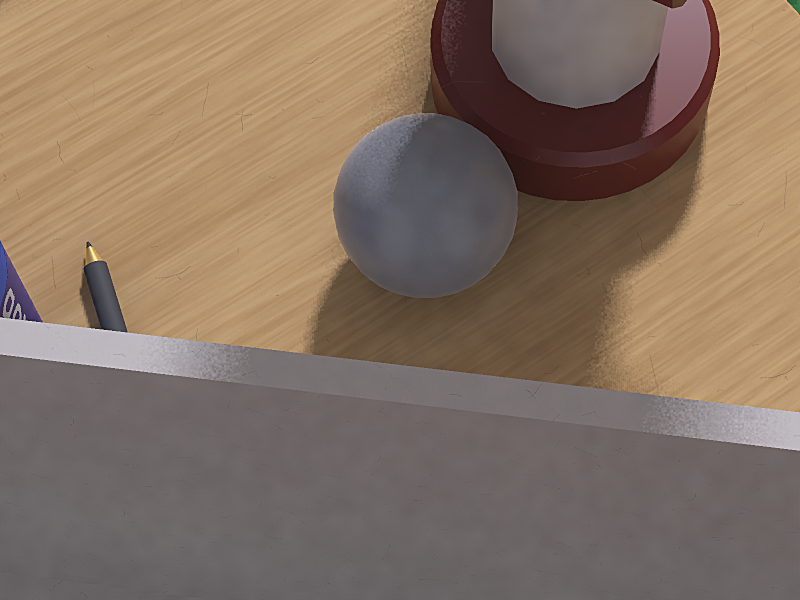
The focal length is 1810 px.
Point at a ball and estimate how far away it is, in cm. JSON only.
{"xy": [425, 205], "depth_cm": 62.0}
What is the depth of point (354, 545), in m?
0.54
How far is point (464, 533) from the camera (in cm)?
51.3
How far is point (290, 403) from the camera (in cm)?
43.4
